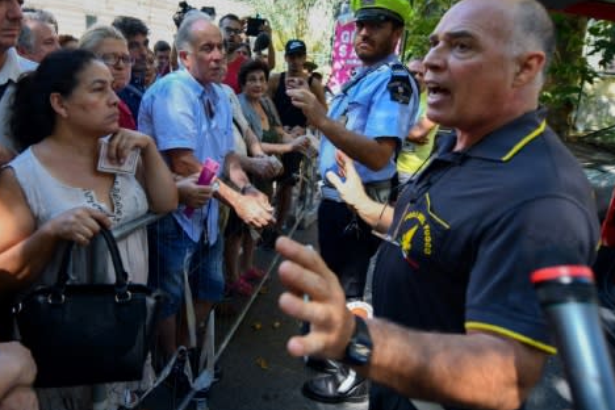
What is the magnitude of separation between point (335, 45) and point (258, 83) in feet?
15.9

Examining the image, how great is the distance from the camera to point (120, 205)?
2.06 m

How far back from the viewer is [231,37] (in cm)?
585

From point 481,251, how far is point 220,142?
215 cm

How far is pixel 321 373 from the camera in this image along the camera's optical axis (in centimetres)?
351

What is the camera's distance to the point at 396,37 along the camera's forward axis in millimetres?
2996

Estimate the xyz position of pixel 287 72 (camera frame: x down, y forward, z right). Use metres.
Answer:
(-1.71, 6.09, -0.27)

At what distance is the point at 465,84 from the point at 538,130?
0.25m

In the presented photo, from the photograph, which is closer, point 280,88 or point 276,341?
point 276,341

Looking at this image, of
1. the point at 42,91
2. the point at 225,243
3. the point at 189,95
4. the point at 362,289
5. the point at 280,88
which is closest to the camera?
the point at 42,91

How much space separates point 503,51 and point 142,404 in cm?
270

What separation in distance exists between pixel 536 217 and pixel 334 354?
61cm

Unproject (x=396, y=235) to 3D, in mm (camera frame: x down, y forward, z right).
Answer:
(99, 1727, 295)

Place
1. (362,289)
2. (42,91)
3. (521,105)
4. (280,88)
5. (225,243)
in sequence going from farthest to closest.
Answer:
(280,88) > (225,243) > (362,289) > (42,91) > (521,105)

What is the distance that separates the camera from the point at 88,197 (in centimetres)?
193

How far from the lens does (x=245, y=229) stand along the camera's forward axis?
4.32 metres

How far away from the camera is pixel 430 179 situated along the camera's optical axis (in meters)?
1.70

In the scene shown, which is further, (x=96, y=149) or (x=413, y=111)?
(x=413, y=111)

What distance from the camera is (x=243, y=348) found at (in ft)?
12.2

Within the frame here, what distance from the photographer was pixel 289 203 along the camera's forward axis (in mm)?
5905

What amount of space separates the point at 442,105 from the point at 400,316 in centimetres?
71

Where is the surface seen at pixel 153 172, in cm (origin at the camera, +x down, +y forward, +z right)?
(-15, 221, -74)

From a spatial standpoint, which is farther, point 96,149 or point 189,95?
point 189,95
